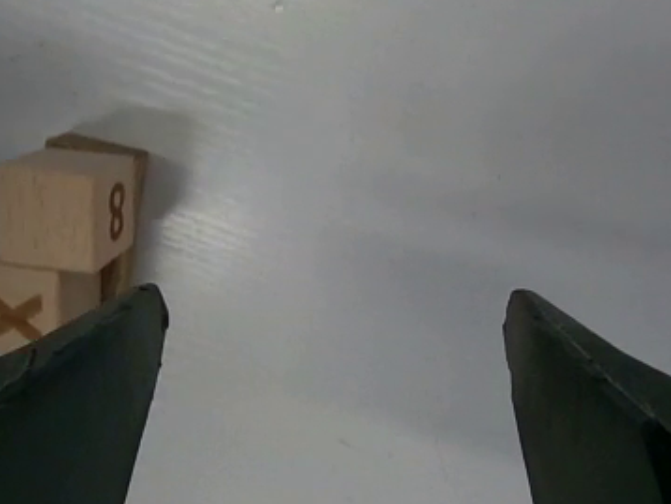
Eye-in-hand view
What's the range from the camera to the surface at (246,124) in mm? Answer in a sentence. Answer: From where the picture was taken, the surface at (246,124) is about 241 millimeters away.
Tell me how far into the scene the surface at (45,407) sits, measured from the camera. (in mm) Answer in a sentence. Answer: In this image, the depth of the surface at (45,407) is roughly 100 millimeters.
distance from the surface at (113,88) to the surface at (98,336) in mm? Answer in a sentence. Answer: The estimated distance from the surface at (98,336) to the surface at (113,88) is 145 millimeters.
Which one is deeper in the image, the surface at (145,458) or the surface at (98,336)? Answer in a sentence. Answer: Of the pair the surface at (98,336) and the surface at (145,458), the one farther out is the surface at (145,458).
